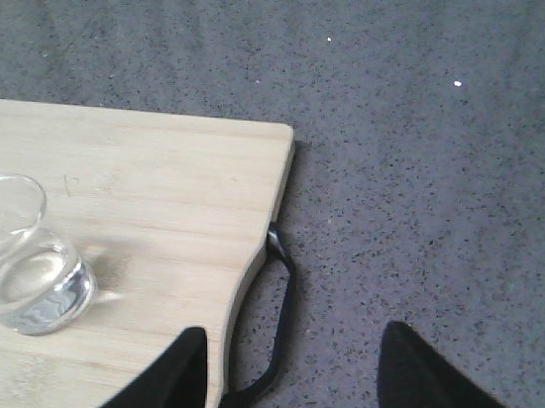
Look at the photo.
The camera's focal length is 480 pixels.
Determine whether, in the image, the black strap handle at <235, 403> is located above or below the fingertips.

below

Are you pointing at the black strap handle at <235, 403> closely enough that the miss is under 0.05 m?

no

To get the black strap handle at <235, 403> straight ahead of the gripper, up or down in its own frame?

down

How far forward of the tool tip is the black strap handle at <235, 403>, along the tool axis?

~69 mm

